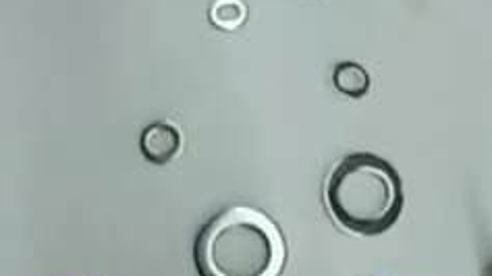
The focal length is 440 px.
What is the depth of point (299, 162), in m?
0.182
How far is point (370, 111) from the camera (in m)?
0.191
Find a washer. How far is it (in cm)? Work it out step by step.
Position in the image: (248, 216)
Edges: (196, 251), (285, 251)
Apparent size = 285 - 196 = 89 px
Real size ≈ 3.5 cm
Depth = focal length · real size / apparent size = 440 · 3.5 / 89 = 17.3 cm
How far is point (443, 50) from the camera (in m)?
0.203
